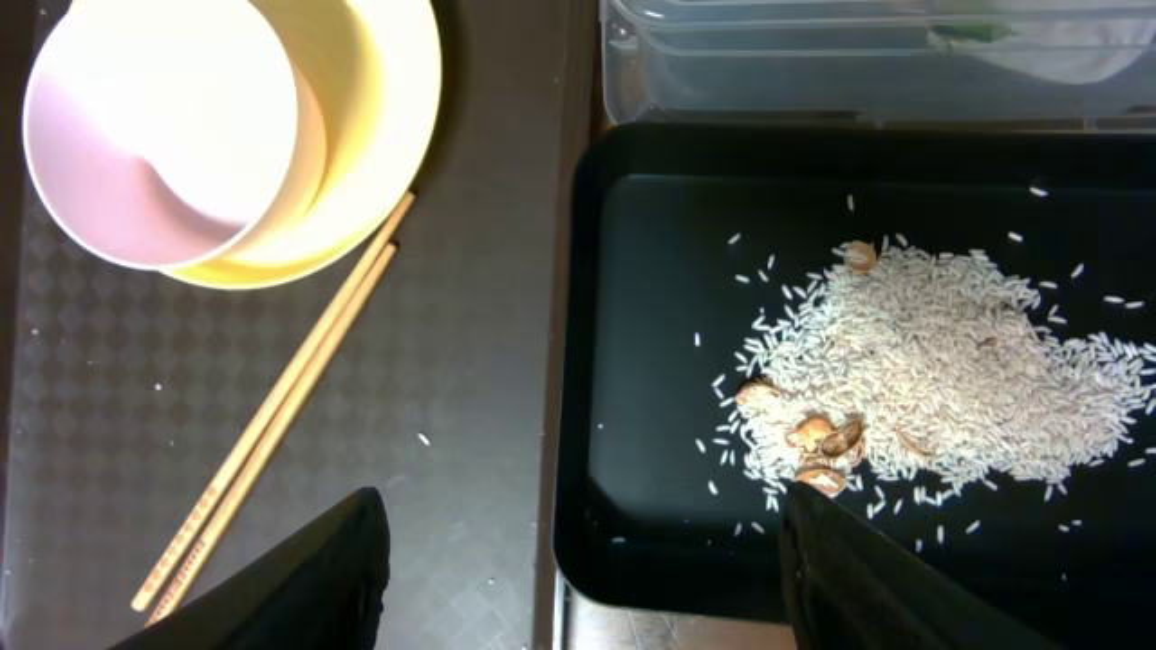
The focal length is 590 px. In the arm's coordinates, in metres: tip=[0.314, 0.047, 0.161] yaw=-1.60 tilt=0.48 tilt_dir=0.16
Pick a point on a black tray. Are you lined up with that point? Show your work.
Black tray: pixel (680, 186)
Spot straight below the gripper: (610, 418)
Gap right in the picture ~ 0.030 m
Gap up in the picture ~ 0.104 m
Picture right, in the arm's axes = (cos(yaw), sin(yaw)) = (cos(-1.60), sin(-1.60)) = (-0.029, -1.000)
Picture up, in the arm's axes = (-sin(yaw), cos(yaw)) = (1.000, -0.029)
Move = gap right * picture right + gap up * picture up = 0.030 * (-0.029, -1.000) + 0.104 * (1.000, -0.029) = (0.103, -0.033) m
New position = tip + move = (0.314, 0.047) + (0.103, -0.033) = (0.417, 0.014) m
Length of the move = sqrt(0.103**2 + (-0.033)**2) = 0.108 m
Lined up (within 0.02 m)? 0.108 >= 0.02, so no
